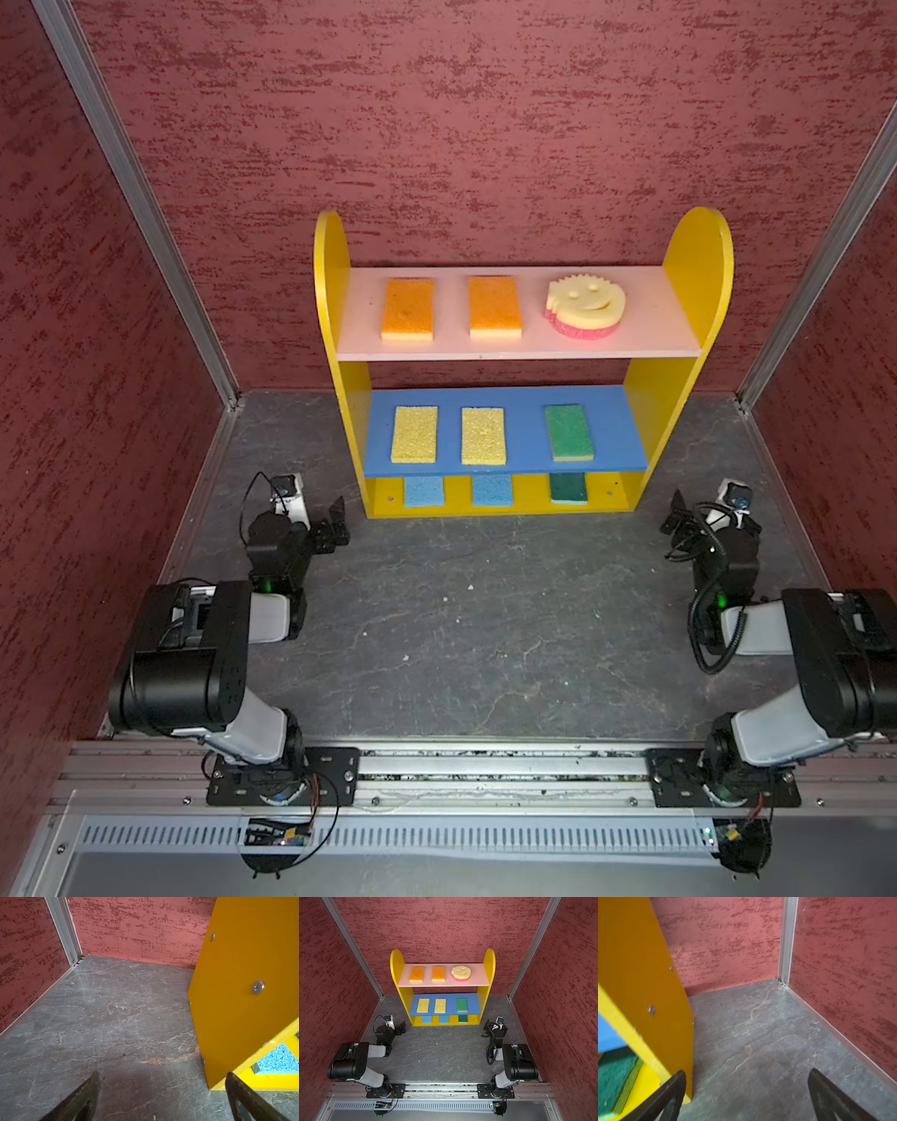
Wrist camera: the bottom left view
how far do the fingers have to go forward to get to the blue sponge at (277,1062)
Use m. 0.074m in the pointing direction.
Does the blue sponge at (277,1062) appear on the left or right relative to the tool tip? The blue sponge at (277,1062)? right.
